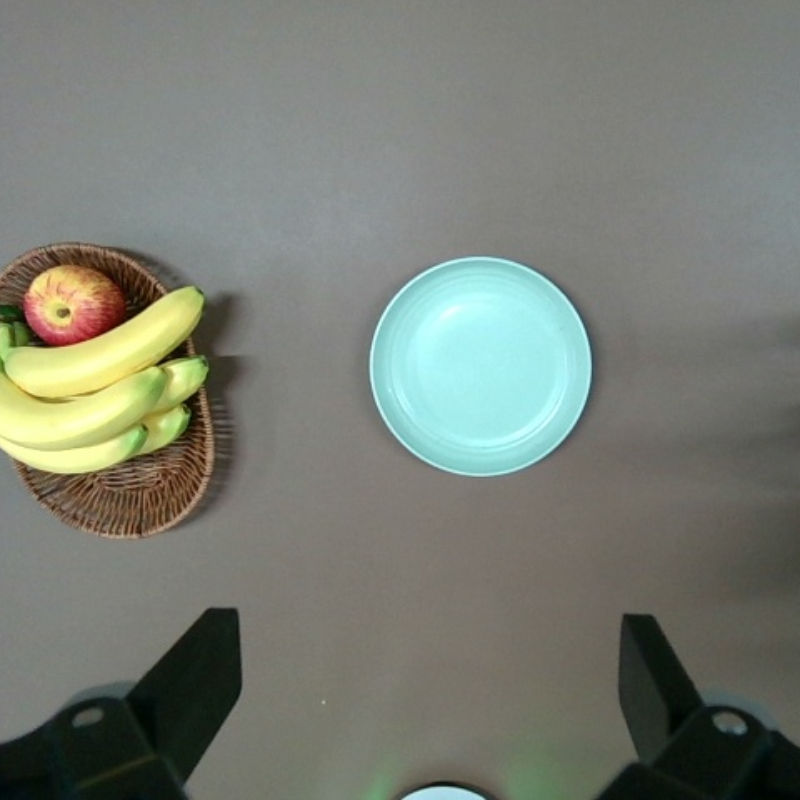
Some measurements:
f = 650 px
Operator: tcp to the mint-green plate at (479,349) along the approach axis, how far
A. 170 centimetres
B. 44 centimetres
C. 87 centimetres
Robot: B
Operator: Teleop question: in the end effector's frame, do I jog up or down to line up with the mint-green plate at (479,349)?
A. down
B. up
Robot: B
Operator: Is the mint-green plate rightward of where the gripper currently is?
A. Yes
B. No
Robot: A
